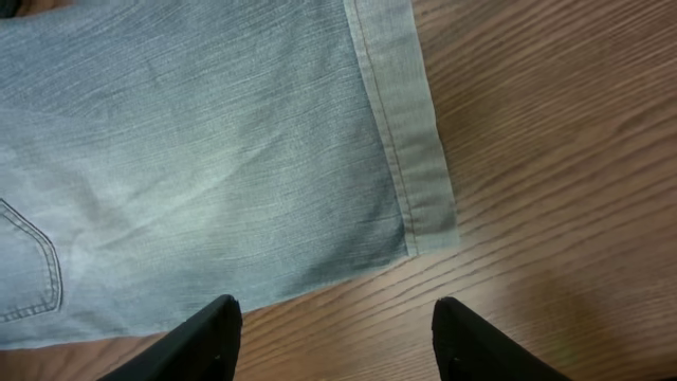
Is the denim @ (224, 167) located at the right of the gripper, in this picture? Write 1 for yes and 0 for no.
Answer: 0
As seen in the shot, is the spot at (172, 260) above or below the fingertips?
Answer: In the shot, the spot at (172, 260) is above the fingertips.
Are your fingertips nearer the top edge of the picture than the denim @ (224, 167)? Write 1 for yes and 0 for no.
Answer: 0.
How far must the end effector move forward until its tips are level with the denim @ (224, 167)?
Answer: Something like 151 millimeters.
